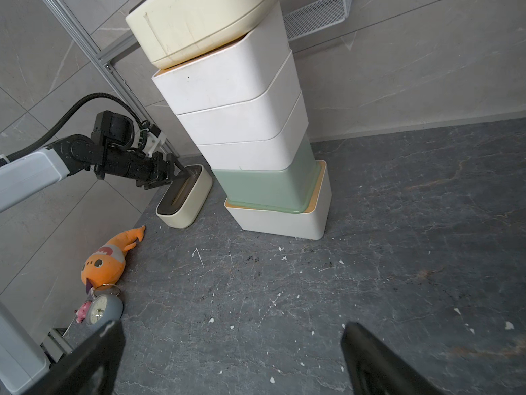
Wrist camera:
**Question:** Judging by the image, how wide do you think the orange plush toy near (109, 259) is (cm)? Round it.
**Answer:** 9 centimetres

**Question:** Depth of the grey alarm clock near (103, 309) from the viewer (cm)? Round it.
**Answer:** 57 centimetres

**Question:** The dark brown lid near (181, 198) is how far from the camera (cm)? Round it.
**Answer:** 67 centimetres

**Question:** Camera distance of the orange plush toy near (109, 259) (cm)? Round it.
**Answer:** 65 centimetres

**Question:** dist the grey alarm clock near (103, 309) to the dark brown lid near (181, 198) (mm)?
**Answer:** 331 millimetres

